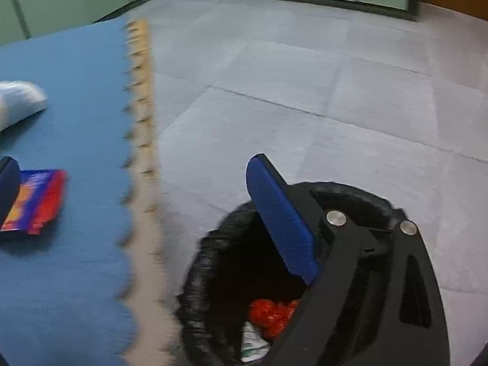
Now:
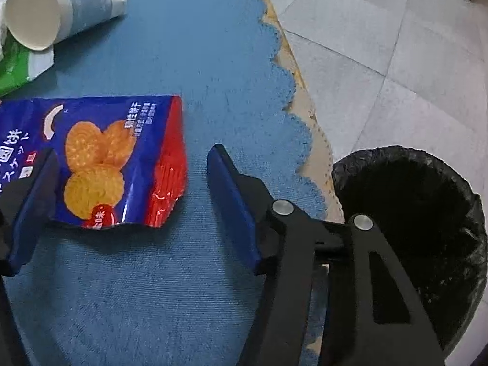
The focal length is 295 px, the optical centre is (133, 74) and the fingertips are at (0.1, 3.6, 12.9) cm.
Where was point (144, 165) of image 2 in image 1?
[32, 204]
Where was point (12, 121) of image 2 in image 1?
out of view
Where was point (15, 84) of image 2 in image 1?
out of view
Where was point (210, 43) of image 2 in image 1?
[93, 131]
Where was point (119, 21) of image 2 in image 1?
[43, 112]
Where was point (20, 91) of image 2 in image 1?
out of view
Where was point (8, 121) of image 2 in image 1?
out of view
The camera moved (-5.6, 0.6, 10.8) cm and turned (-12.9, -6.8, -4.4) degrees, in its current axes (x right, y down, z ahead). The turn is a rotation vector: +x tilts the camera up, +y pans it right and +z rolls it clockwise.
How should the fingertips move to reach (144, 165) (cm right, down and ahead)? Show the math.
In image 1: (32, 204)
Lens distortion: too large to triangulate
Depth ≈ 10.7 cm
Right of the camera = (x − centre x) × depth ÷ focal length = (144 − 133) × 10.7 ÷ 295 = 0.4 cm
Down from the camera = (y − centre y) × depth ÷ focal length = (165 − 74) × 10.7 ÷ 295 = 3.3 cm
From the fingertips = (right, down, depth) − fingertips = (0.4, 3.3, 10.7) − (0.1, 3.6, 12.9) = (0.3, -0.3, -2.2) cm
If I closed now, would that point be between the fingertips? yes
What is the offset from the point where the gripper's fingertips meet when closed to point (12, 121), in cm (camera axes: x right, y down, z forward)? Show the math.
In image 1: out of view, so can't triangulate
Depth ≈ 14.8 cm
Right of the camera ≈ -6.6 cm
Down from the camera ≈ 2.5 cm
From the fingertips = (right, down, depth) − fingertips = (-6.6, 2.5, 14.8) − (0.1, 3.6, 12.9) = (-6.7, -1.1, 1.9) cm
If I closed now, would that point be between the fingertips? no
